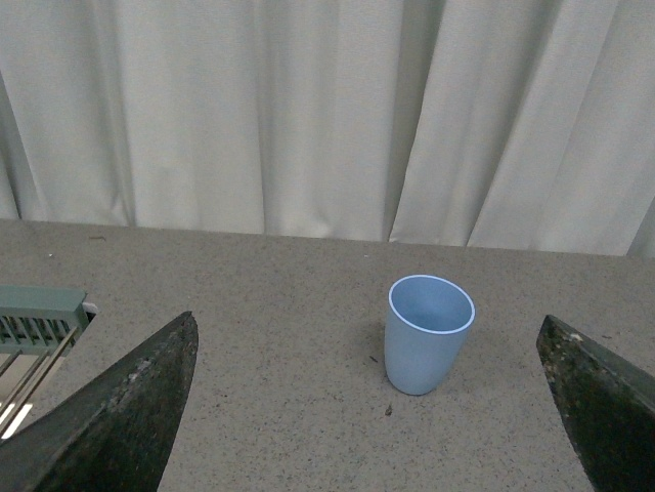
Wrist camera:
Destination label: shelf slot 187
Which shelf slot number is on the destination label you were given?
The destination label says shelf slot 187.
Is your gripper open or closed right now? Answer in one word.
Open
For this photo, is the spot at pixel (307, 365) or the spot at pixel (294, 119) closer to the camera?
the spot at pixel (307, 365)
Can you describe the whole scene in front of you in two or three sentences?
I see a speckled grey-brown surface with a plain light blue cup standing on it, right of centre. At the left edge is part of a grey-green object with slatted sides, and a pale curtain hangs across the background. Two dark gripper fingers reach in from the lower left and right.
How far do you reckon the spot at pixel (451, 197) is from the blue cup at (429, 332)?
33.7 centimetres
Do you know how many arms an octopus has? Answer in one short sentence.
An octopus has eight arms.
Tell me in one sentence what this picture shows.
A light blue cup stands on a speckled grey-brown surface in front of a pale curtain, with part of a grey-green slatted object at the left edge.
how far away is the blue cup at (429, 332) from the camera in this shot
33.7 centimetres
